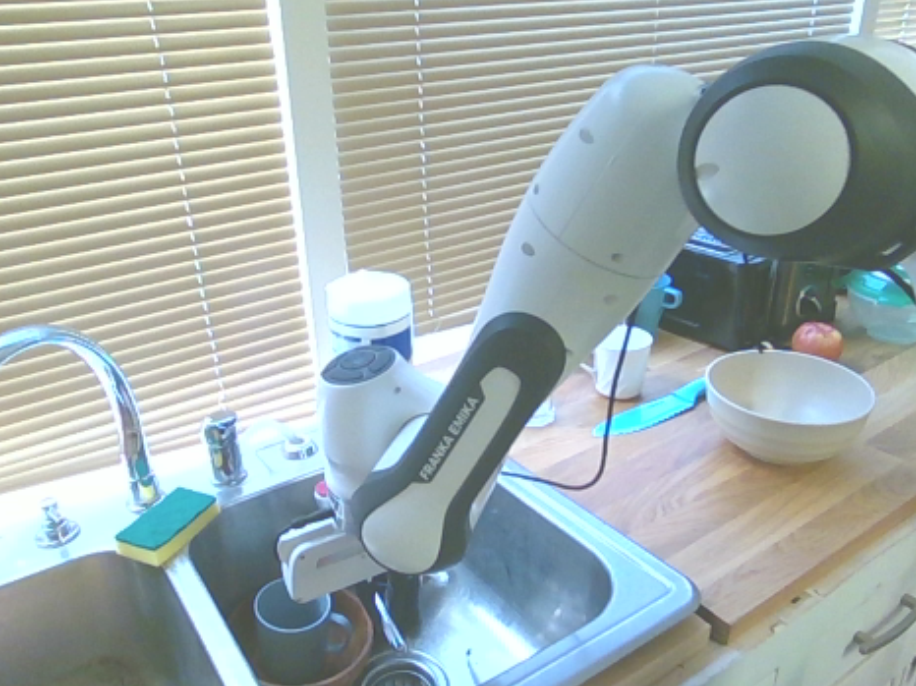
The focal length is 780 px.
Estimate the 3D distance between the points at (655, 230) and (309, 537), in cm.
44.8
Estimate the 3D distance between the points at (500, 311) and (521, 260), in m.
0.037
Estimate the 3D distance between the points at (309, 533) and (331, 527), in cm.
2.2
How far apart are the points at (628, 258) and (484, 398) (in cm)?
13.1
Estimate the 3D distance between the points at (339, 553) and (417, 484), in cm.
23.1
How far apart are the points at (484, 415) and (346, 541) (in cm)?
29.1
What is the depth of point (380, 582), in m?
0.817
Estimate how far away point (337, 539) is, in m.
0.754
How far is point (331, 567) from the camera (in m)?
0.767
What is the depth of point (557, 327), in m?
0.511
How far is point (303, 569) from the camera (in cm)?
75.2
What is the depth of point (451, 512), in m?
0.573
